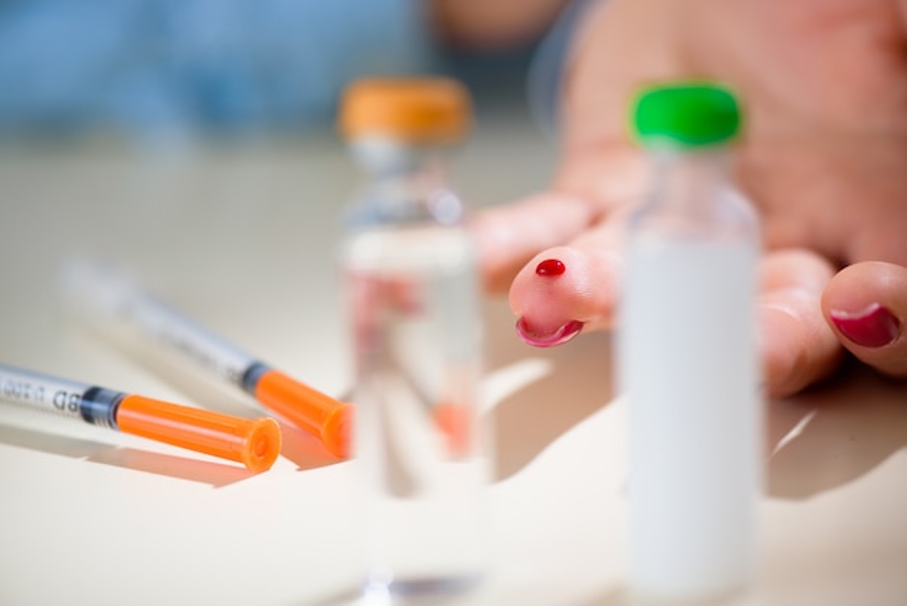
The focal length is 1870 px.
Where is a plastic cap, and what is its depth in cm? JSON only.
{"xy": [202, 431], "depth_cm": 27.6}
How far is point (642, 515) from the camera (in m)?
0.23
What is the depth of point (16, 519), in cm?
26.6
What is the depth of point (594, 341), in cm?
33.3
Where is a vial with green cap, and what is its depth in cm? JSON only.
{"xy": [691, 353], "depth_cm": 22.4}
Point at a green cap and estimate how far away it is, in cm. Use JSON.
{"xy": [687, 115], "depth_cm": 21.6}
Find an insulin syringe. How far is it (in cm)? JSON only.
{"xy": [206, 351], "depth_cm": 32.3}
